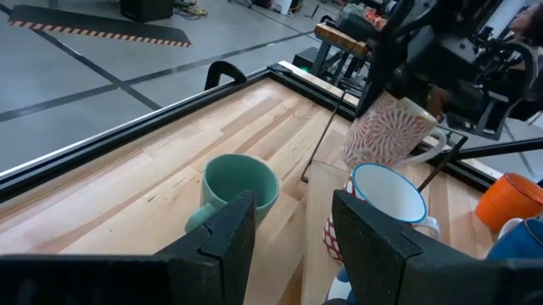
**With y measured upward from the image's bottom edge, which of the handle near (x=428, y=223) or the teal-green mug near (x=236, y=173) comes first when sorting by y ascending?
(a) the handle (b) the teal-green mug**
(a)

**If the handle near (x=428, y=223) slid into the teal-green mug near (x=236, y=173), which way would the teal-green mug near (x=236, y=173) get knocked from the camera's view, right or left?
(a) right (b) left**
(b)

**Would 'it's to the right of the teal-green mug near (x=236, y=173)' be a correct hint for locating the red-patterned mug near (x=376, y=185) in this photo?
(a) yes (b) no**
(a)

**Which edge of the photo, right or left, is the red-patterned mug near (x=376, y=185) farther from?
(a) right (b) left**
(b)

